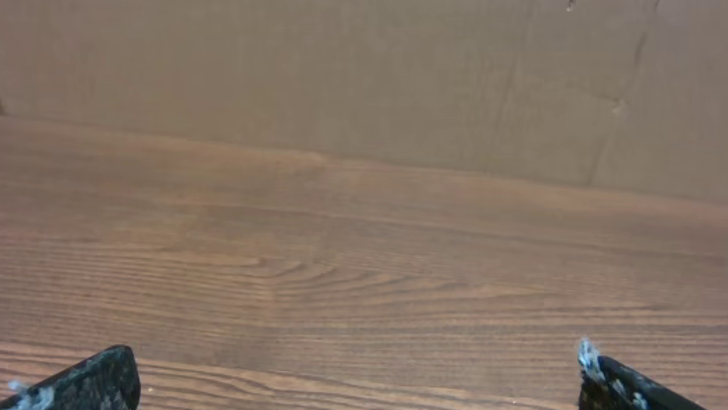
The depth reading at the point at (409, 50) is 565mm.
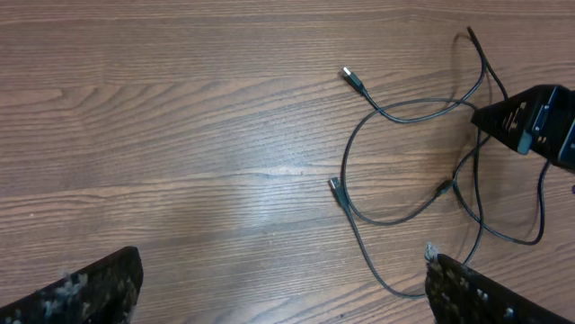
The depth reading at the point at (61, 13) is 362mm.
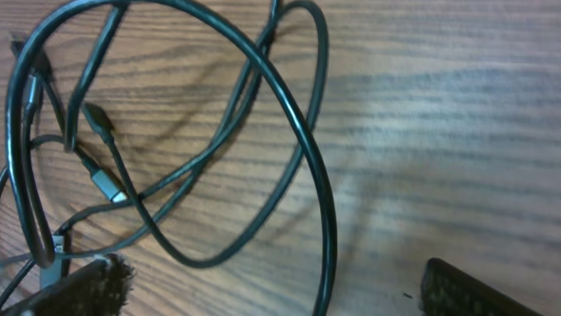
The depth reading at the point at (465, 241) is 127mm.
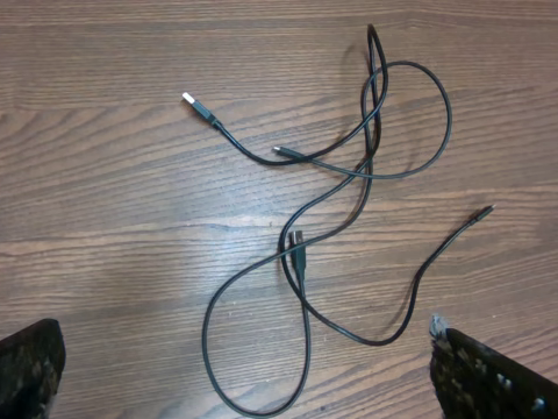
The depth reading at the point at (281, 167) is 396mm.
